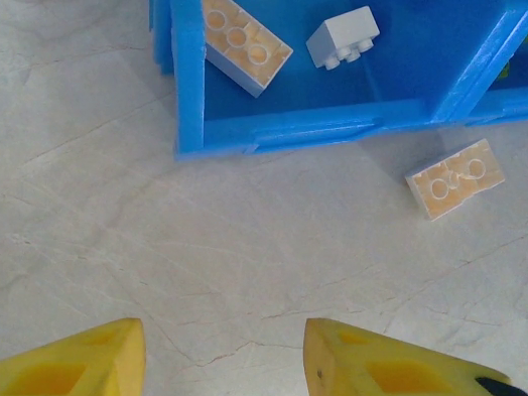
1. Hey, how wide's the beige brick @ column 455, row 178? Answer in millimeters.
31 millimeters
2. Of the bin @ column 307, row 134 and the beige brick @ column 455, row 178, which is a longer way from the camera?
the beige brick
